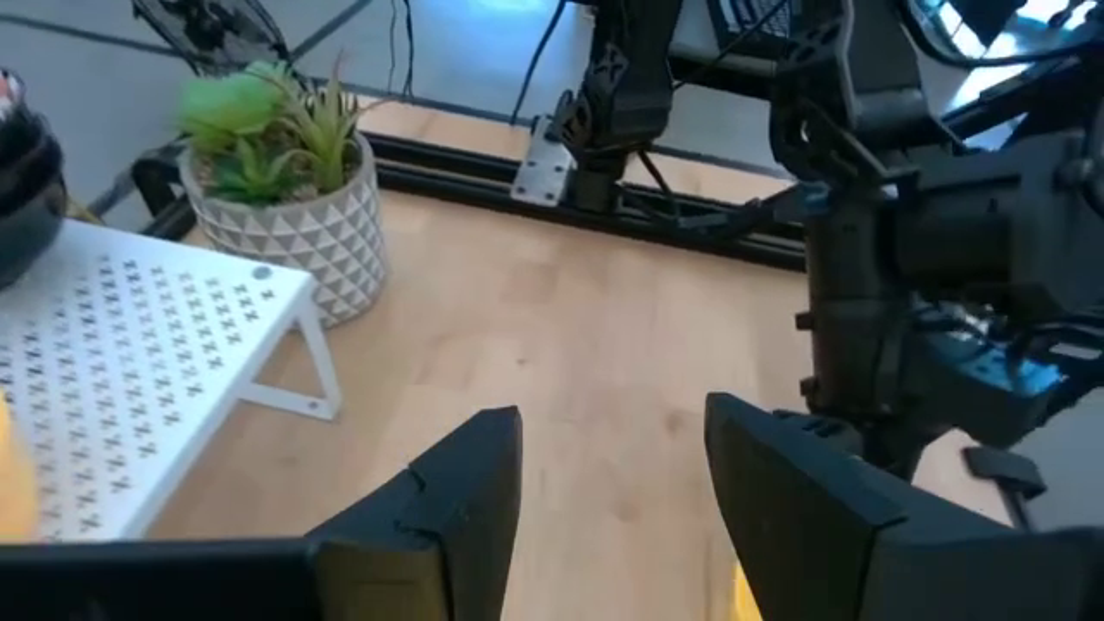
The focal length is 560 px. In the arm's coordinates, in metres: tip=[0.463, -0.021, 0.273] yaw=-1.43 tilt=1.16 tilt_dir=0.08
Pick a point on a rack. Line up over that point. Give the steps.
Rack: at (138, 363)
Going straight down, the gripper lands: below the image
Gap right in the image ≈ -0.193 m
Gap up in the image ≈ 0.109 m
Image right, in the arm's axes = (cos(yaw), sin(yaw)) = (cos(-1.43), sin(-1.43)) = (0.140, -0.990)
Image up, in the arm's axes = (-sin(yaw), cos(yaw)) = (0.990, 0.140)
Move = gap right × image right + gap up × image up = -0.193 × (0.140, -0.990) + 0.109 × (0.990, 0.140) = (0.081, 0.206) m
Target = tip + move = (0.463, -0.021) + (0.081, 0.206) = (0.544, 0.185) m
Distance to move = √(0.081² + 0.206²) = 0.221 m
Lined up before the move (within 0.02 m)? 0.221 ≥ 0.02, so no
